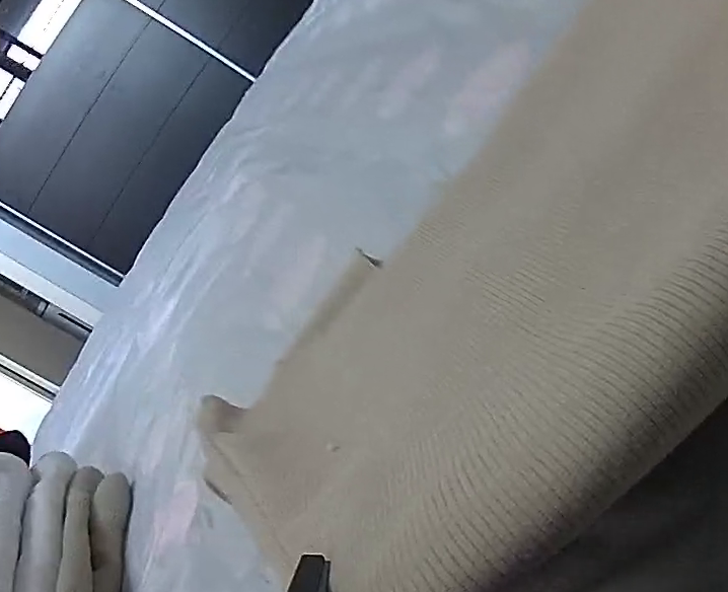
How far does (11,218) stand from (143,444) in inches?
78.08

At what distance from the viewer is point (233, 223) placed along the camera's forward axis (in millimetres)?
805

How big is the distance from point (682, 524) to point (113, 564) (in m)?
0.432

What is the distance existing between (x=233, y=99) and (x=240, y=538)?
7.318 feet

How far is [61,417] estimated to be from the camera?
49.62 inches

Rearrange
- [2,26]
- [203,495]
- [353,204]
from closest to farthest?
[203,495]
[353,204]
[2,26]

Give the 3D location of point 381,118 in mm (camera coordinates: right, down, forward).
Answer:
(13, -137, 571)

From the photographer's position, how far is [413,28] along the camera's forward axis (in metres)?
0.661

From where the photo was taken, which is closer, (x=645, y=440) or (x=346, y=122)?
(x=645, y=440)

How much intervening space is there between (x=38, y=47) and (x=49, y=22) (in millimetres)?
87

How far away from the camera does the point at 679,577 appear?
0.485 ft

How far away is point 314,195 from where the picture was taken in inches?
23.57

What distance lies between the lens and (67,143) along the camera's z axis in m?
2.314

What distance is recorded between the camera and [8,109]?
2235 millimetres

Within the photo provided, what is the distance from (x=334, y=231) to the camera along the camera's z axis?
1.665 ft

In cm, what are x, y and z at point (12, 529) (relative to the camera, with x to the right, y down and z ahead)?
(-24.8, 15.8, 47.3)

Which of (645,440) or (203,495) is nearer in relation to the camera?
(645,440)
